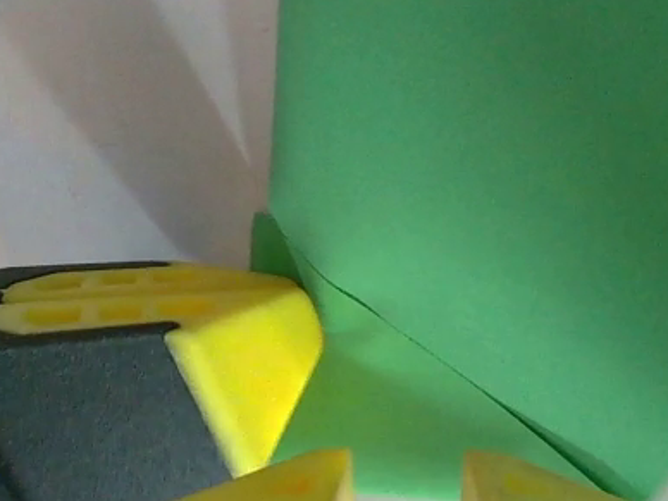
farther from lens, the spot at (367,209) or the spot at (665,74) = spot at (367,209)
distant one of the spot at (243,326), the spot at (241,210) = spot at (241,210)
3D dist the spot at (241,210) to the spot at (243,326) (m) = 0.041
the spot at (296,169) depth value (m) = 0.146
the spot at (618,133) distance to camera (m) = 0.093
